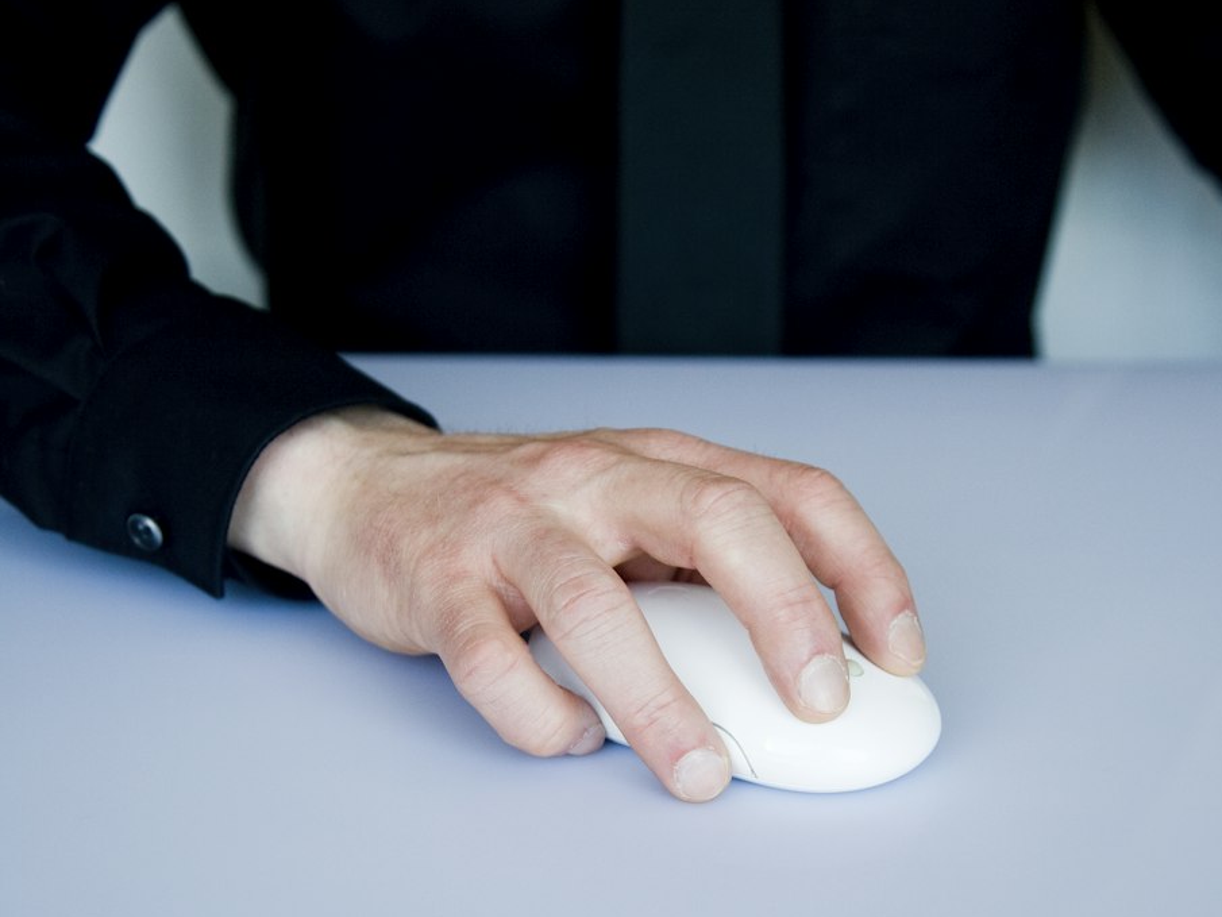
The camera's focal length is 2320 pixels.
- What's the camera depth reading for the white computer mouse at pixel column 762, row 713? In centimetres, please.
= 54.8
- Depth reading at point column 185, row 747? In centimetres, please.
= 56.2
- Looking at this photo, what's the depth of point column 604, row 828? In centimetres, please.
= 53.2
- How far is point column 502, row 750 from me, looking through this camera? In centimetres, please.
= 56.6
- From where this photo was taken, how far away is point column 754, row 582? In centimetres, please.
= 55.1
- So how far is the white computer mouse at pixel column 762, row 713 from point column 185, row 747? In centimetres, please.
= 14.0
